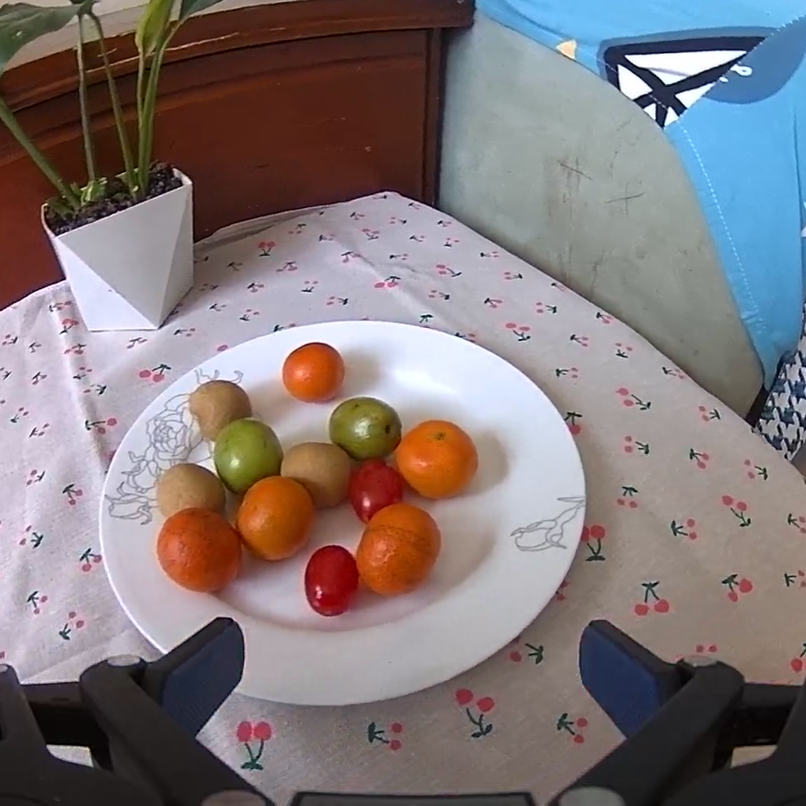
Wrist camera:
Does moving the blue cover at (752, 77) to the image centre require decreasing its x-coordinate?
Yes.
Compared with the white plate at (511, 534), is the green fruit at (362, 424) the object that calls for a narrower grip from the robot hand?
Yes.
